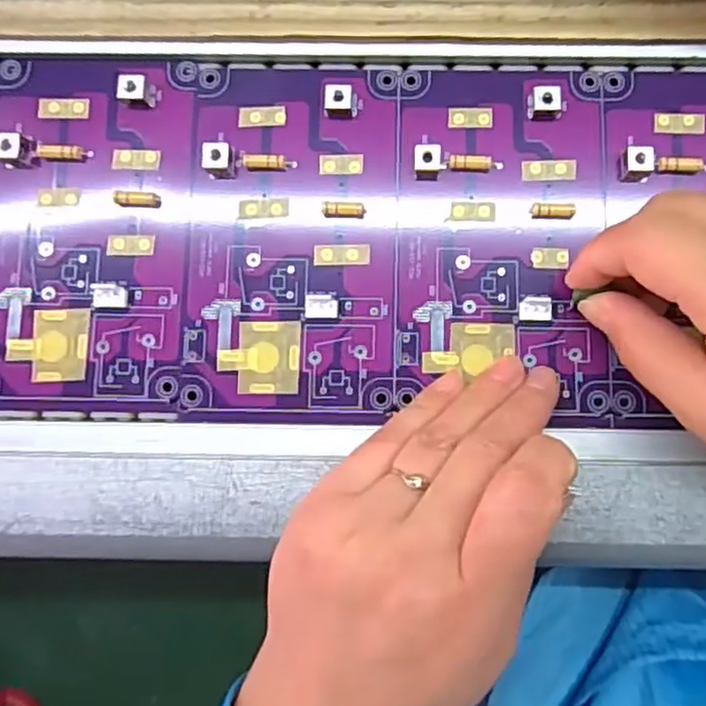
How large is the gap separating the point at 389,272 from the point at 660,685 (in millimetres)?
261

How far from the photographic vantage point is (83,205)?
278 millimetres

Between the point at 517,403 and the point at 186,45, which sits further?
the point at 186,45

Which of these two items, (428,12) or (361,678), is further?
(428,12)

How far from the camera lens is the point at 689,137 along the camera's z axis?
0.838 ft

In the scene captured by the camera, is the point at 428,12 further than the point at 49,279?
No

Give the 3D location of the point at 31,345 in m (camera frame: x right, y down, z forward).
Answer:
(-0.125, -0.005, 0.280)

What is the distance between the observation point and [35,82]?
0.926ft

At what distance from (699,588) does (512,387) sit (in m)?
0.246

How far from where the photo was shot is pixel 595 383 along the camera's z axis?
25.8 centimetres

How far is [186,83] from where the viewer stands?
0.901 ft

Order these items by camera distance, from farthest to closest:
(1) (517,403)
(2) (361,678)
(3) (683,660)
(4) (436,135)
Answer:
(3) (683,660) > (4) (436,135) > (1) (517,403) > (2) (361,678)

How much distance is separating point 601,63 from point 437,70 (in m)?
0.069

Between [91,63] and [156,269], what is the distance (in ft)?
0.295

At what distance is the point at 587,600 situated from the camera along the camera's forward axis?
0.394 meters

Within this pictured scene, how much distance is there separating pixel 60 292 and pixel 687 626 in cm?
35.4

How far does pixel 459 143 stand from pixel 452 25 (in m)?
0.047

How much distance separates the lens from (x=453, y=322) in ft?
0.864

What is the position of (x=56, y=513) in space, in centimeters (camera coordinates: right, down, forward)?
(-10.6, 5.6, 26.7)

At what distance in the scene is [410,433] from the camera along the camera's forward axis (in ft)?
0.788

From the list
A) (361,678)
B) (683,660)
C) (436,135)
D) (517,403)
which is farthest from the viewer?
(683,660)

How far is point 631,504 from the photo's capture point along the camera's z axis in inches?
9.65

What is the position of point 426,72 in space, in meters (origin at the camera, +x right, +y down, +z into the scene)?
(0.031, -0.116, 0.266)
